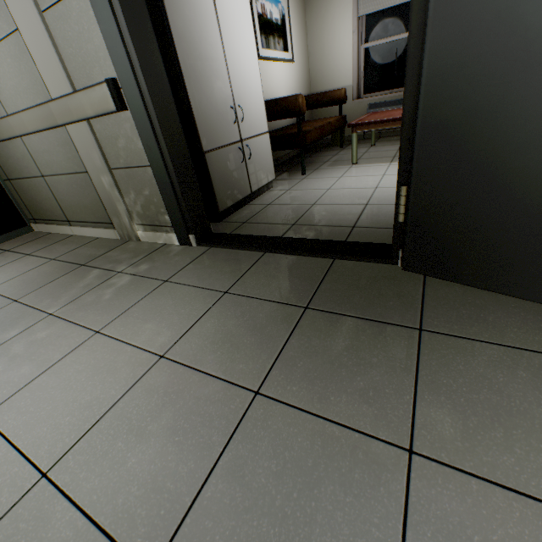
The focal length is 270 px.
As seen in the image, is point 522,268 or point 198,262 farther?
point 198,262

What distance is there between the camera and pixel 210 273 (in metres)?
1.80

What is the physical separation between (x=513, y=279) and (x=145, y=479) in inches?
59.8

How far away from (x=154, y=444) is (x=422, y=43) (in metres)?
1.70

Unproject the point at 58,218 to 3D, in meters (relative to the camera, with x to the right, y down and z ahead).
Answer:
(-2.42, -0.60, 3.10)

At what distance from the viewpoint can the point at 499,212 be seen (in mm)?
1042

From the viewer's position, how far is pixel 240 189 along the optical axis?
2801mm

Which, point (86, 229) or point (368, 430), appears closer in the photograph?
point (368, 430)

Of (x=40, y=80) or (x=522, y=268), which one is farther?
(x=40, y=80)

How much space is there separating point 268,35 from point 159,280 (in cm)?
432

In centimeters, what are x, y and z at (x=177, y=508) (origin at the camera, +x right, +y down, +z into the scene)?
(-25, 64, 73)

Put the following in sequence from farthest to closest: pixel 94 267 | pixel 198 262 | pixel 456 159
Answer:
1. pixel 94 267
2. pixel 198 262
3. pixel 456 159

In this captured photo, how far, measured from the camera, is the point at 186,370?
1128 mm

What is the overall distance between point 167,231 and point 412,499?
7.46 feet

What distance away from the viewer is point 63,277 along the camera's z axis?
2.13 m

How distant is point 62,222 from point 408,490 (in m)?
3.83

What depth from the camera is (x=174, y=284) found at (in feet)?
5.78

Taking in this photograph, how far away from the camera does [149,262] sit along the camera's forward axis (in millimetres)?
2105

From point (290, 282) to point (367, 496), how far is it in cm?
102

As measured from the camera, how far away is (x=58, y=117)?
83.7 inches

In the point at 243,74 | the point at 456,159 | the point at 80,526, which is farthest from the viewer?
the point at 243,74

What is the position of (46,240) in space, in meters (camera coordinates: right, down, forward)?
(-2.57, -0.35, 3.09)

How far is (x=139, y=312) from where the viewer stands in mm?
1544
